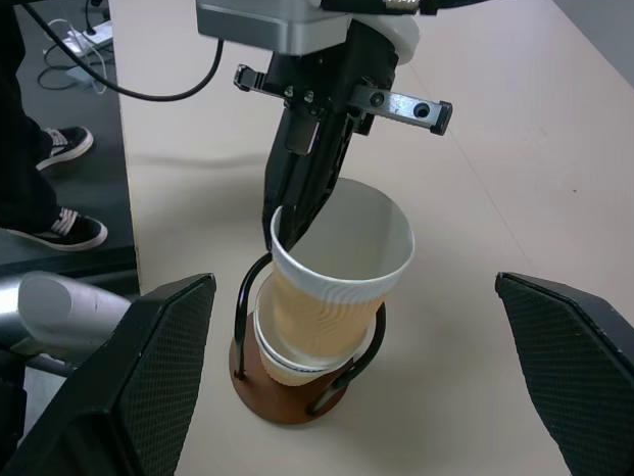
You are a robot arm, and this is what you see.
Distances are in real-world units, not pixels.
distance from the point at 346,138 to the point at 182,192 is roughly 0.25 m
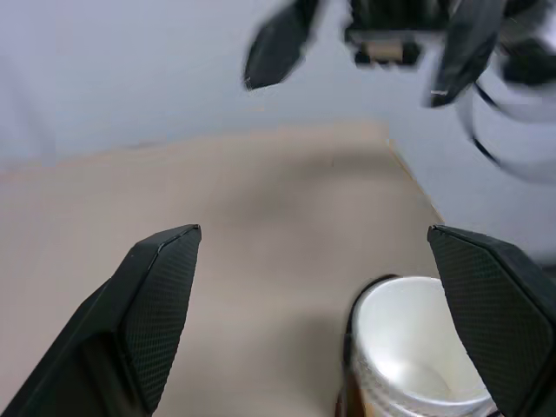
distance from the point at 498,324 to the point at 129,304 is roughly 0.07 m
